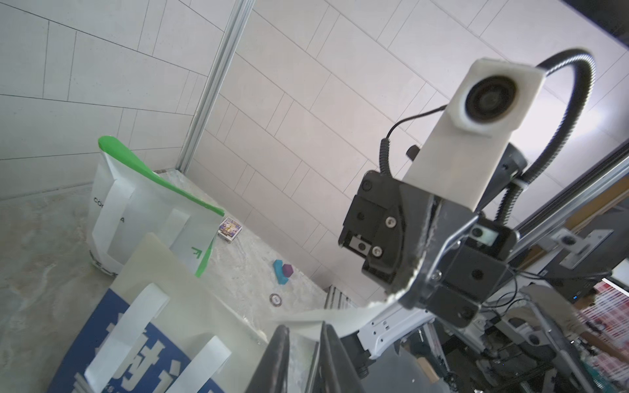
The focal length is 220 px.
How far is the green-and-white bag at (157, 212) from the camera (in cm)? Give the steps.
True size: about 20.5 cm
Edge pixels: (89, 202), (220, 222)
Size in pixels = sqrt((220 - 89)^2 + (222 - 202)^2) = 133 px
Depth = focal length * true size / size in pixels = 220 * 20.5 / 133 = 33.9 cm
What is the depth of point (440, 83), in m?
0.58
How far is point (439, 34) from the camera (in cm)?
55.6
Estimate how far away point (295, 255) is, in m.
0.84
